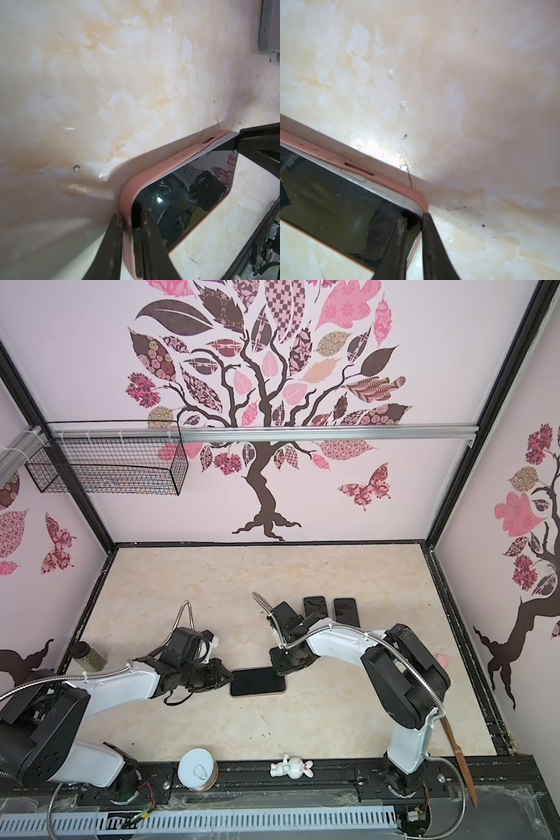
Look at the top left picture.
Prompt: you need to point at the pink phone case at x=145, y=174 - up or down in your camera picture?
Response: Up

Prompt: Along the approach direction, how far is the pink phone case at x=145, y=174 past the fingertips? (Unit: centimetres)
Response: 2.0 centimeters

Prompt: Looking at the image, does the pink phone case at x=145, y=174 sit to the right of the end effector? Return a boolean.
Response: True

